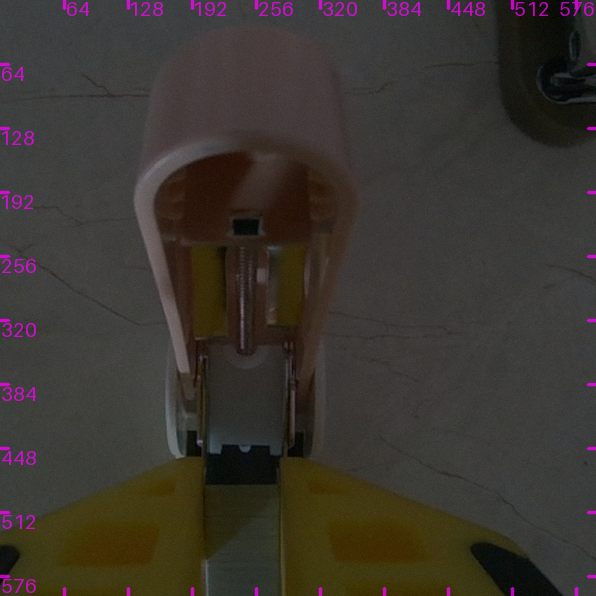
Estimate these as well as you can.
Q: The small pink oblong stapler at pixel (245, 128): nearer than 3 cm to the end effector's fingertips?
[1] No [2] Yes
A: [1]
